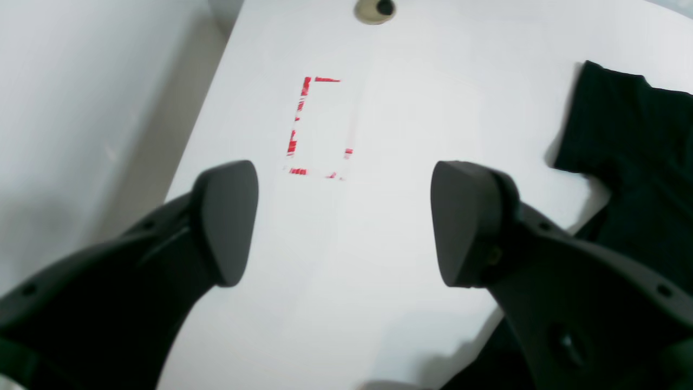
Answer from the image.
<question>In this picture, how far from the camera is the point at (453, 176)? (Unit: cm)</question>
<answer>The camera is 8.9 centimetres from the point at (453, 176).</answer>
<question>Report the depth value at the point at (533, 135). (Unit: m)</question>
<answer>About 0.352 metres.</answer>
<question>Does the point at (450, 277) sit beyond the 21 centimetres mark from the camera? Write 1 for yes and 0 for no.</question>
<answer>0</answer>
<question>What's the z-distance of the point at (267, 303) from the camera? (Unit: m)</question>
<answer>The depth is 0.311 metres.</answer>
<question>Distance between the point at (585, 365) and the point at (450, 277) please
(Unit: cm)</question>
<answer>approx 3.6 centimetres</answer>
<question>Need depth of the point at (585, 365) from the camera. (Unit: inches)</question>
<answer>2.2 inches, roughly.</answer>
